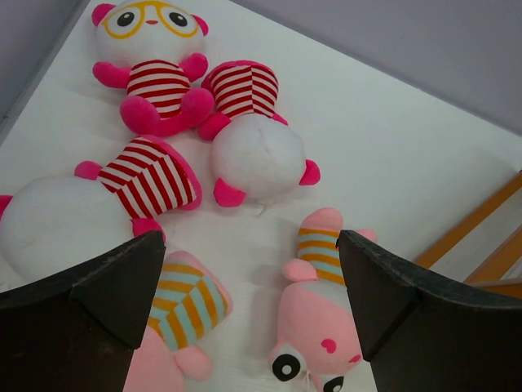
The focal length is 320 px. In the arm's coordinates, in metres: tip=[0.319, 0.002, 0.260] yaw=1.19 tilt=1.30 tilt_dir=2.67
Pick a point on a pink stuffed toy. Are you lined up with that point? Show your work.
Pink stuffed toy: at (149, 40)
Where the gripper would land if lowered straight down: (198, 285)
Offset right in the image: about -0.079 m
Offset up in the image: about 0.273 m
Image right, in the arm's axes = (cos(yaw), sin(yaw)) = (cos(1.19), sin(1.19)) = (0.372, 0.928)
Image up, in the arm's axes = (-sin(yaw), cos(yaw)) = (-0.928, 0.372)
Move = offset right * image right + offset up * image up = -0.079 * (0.372, 0.928) + 0.273 * (-0.928, 0.372) = (-0.283, 0.028) m
New position = tip + move = (0.319, 0.002) + (-0.283, 0.028) = (0.036, 0.030) m
Distance to move = sqrt((-0.283)^2 + 0.028^2) = 0.284 m
Lined up (within 0.02 m)? 0.284 >= 0.02, so no
